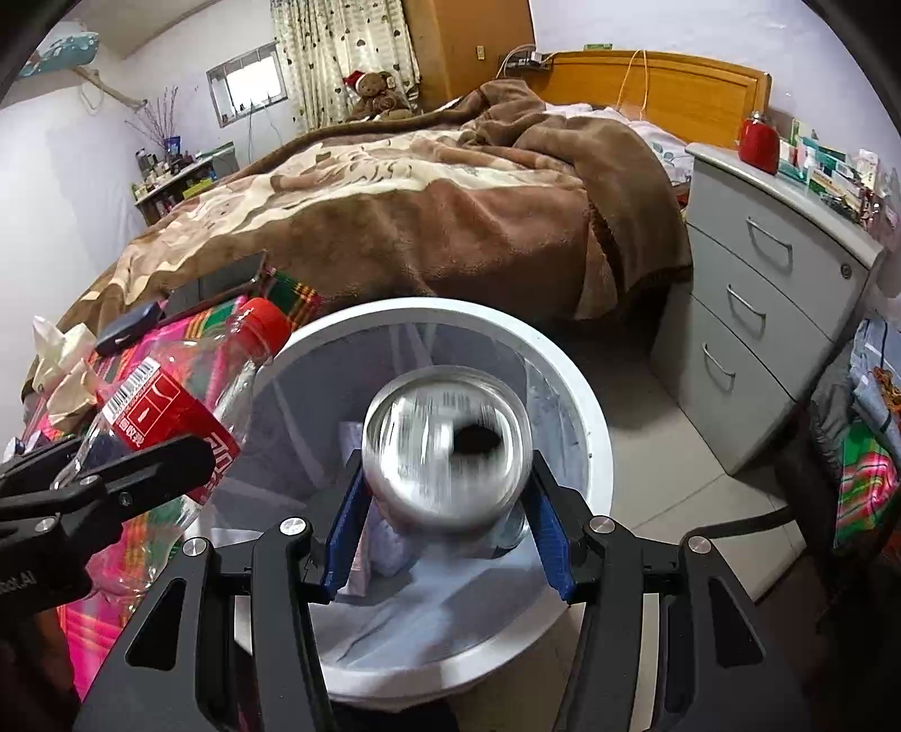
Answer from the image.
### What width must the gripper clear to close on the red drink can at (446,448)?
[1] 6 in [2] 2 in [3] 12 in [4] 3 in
2

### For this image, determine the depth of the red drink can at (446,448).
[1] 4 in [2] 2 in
1

